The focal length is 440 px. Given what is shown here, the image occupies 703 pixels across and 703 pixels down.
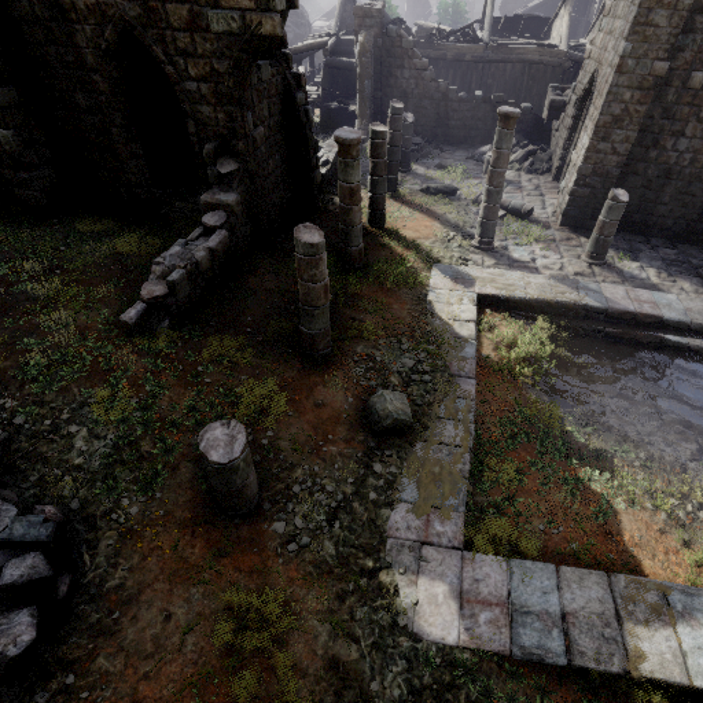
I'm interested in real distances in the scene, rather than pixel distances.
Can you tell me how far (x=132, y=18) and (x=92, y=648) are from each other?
10.7 m

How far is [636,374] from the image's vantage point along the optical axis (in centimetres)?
981

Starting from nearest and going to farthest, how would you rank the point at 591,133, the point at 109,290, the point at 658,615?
the point at 658,615, the point at 109,290, the point at 591,133

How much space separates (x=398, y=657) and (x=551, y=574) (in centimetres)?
238

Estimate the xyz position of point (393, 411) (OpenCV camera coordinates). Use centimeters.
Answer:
(74, 103, 751)

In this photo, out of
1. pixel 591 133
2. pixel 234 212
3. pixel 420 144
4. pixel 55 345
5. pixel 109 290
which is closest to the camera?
pixel 55 345

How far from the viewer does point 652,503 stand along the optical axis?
7138mm

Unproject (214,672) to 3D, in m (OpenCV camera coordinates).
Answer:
(-1.52, 3.59, 4.95)

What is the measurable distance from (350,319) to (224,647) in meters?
6.67

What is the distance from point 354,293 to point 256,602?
728 centimetres

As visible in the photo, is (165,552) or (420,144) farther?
(420,144)

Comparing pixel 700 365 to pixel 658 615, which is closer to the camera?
pixel 658 615

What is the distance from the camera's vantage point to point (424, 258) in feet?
41.3

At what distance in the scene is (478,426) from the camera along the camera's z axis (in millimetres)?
8270

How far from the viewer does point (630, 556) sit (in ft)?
20.9

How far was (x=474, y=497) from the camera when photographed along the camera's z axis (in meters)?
7.10

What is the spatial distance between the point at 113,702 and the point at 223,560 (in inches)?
65.8

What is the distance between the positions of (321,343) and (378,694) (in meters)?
5.51

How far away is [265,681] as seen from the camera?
4.94 metres

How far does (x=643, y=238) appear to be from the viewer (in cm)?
1489

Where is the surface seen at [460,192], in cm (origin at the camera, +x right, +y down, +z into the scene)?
(453, -650, 1795)

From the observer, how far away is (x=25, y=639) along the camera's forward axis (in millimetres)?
4613

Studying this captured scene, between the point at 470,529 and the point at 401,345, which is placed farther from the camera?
the point at 401,345
